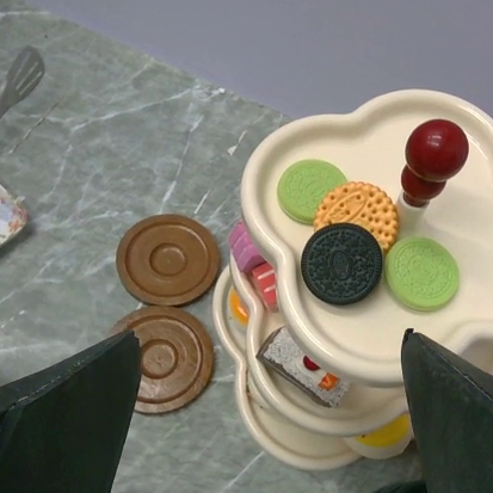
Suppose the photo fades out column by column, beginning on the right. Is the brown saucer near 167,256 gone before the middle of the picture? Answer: no
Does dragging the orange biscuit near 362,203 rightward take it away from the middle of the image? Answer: yes
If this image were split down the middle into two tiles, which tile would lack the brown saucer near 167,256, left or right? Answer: right
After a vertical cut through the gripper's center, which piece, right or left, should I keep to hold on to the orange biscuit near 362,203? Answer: right
